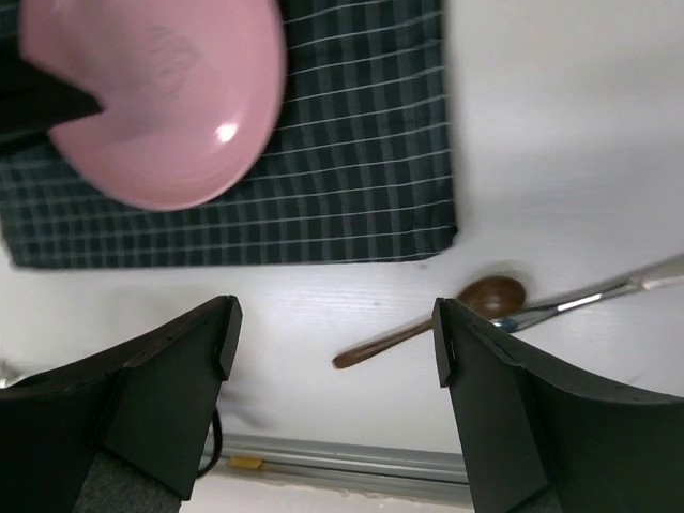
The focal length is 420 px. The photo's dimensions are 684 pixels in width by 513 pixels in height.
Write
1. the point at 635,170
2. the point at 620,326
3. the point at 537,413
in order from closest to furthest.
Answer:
the point at 537,413 < the point at 635,170 < the point at 620,326

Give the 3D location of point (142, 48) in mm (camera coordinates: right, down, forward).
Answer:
(-146, -153, 307)

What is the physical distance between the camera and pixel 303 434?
387mm

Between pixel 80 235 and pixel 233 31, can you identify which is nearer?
pixel 233 31

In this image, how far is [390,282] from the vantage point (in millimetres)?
317

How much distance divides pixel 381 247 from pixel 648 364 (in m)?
0.202

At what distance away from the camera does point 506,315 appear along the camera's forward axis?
11.40 inches

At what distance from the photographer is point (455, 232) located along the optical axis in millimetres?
289

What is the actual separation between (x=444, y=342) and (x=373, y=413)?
24.5cm

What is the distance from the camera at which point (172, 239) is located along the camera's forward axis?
0.352 m

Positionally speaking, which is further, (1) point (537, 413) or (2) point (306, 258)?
(2) point (306, 258)

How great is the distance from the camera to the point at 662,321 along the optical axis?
0.273 metres

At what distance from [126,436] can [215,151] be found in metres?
0.261

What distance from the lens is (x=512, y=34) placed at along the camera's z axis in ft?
0.806

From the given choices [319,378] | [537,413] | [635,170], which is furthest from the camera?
[319,378]

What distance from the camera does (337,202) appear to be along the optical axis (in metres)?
0.302

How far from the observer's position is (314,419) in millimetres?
378

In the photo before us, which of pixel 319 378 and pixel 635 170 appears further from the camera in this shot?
pixel 319 378

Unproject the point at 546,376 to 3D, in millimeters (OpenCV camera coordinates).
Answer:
(39, 23, 79)

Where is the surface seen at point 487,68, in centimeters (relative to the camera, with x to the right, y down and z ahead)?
(9.0, -11.6, 25.5)

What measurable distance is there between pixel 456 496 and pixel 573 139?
0.302 metres

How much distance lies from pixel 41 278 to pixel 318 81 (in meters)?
0.340

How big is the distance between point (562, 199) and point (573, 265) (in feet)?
0.150
